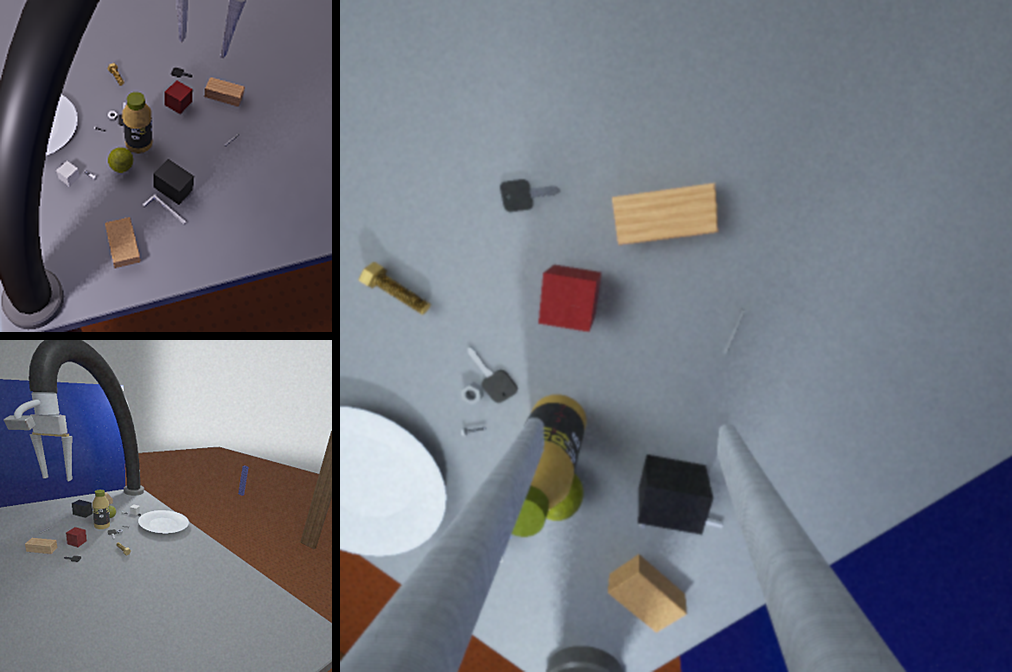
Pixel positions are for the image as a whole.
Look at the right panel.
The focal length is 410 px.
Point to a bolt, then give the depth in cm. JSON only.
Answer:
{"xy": [397, 289], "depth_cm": 29.7}

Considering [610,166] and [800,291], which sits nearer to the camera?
[610,166]

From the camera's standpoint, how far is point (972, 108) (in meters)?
0.31

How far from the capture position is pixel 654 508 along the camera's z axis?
34.4 centimetres

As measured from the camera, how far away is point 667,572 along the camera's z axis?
1.396 feet

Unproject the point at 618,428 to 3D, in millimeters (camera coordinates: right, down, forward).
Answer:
(-53, 84, 367)

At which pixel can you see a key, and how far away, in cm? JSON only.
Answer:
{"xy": [522, 194], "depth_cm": 29.3}

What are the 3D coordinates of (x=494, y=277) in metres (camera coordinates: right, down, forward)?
(-0.147, -0.047, 0.314)

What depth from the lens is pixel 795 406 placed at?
14.65 inches

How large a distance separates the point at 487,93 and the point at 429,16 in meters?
0.06

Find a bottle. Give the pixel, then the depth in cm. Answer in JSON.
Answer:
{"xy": [553, 460], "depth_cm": 27.4}

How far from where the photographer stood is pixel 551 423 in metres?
0.31

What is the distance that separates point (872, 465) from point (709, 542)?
0.556 feet

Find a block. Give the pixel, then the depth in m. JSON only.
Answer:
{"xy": [568, 297], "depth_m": 0.286}

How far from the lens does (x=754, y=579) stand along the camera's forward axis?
0.43 metres

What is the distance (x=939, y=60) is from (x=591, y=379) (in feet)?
1.10

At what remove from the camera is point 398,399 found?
1.119 ft

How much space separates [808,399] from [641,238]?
0.20 m

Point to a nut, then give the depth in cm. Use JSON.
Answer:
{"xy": [469, 396], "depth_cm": 34.1}

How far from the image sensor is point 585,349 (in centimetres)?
34.0
